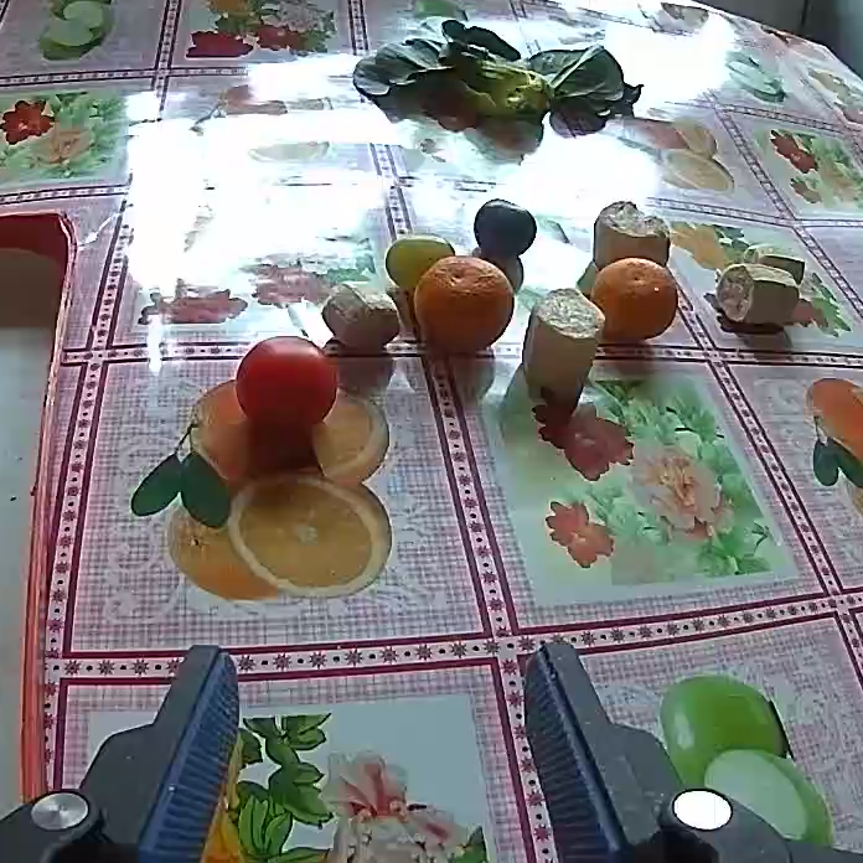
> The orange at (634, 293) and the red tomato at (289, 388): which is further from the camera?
orange
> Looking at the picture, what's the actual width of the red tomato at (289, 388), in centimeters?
3.1
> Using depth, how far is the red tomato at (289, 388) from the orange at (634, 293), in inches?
5.6
